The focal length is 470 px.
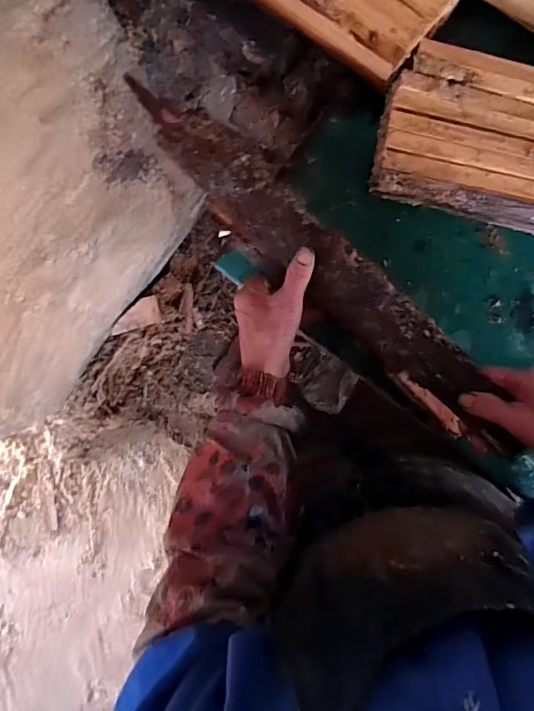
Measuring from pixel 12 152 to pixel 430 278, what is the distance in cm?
47.7

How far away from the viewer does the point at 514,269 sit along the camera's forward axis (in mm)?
534

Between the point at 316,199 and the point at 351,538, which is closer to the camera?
the point at 351,538

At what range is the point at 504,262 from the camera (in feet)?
1.748

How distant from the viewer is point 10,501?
149.5cm

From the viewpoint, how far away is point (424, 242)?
0.537m

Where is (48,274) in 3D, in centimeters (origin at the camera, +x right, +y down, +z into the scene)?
(-33.1, -13.9, 77.9)

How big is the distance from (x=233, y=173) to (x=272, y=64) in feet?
0.532

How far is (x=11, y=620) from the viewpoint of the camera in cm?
155.5

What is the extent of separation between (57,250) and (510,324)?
653 mm

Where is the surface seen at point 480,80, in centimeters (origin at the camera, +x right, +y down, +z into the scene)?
(23.3, -30.2, 44.5)

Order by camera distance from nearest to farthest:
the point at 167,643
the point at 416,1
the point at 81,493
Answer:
the point at 167,643 < the point at 416,1 < the point at 81,493

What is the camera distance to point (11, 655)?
1564mm

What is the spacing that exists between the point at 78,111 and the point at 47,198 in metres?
0.126

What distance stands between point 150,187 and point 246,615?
72.7 centimetres

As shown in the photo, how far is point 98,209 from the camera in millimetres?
762

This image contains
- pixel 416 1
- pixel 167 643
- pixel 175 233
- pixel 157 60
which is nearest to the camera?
pixel 167 643

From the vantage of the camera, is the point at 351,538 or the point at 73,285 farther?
the point at 73,285

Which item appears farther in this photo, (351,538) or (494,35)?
(494,35)

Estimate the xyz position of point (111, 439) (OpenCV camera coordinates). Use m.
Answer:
(-0.415, 0.207, 1.461)

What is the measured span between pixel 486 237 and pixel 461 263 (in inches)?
1.82

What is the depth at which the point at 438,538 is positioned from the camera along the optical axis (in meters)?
0.361

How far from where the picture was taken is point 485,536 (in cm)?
36.1
